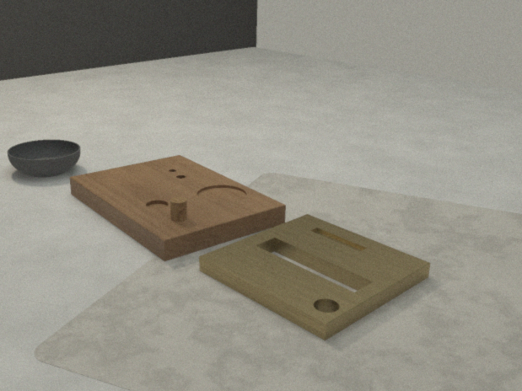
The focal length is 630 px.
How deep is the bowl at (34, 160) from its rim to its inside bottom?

20 millimetres

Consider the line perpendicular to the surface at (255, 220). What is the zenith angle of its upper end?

90°

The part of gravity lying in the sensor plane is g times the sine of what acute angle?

68°

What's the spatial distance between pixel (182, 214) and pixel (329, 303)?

172 millimetres

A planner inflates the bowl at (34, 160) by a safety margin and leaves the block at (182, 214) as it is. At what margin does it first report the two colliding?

48 millimetres

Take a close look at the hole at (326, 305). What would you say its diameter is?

19 millimetres

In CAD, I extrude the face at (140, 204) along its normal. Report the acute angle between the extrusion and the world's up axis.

0°

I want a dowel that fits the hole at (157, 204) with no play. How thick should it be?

21 millimetres

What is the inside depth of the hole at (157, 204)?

4 millimetres

